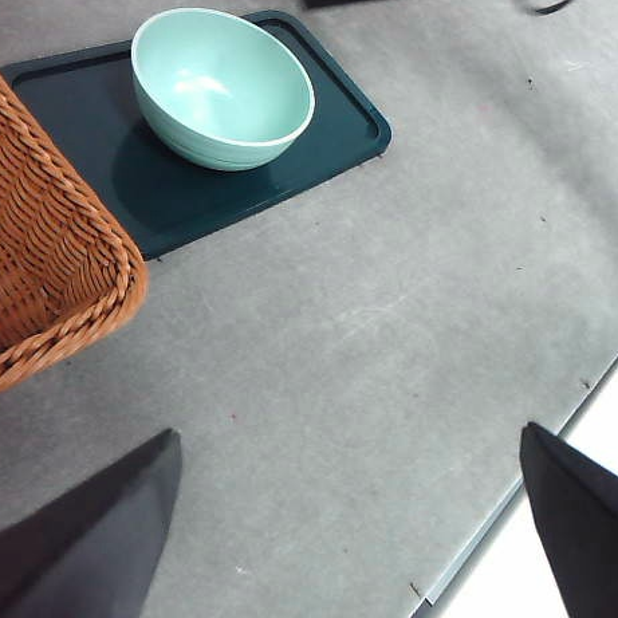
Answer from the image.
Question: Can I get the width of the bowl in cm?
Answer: 12.1 cm

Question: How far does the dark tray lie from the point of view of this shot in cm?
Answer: 40.3 cm

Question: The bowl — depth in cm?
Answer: 46.1 cm

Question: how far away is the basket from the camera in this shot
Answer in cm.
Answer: 32.4 cm

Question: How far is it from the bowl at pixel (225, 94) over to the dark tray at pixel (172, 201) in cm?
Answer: 10.9 cm

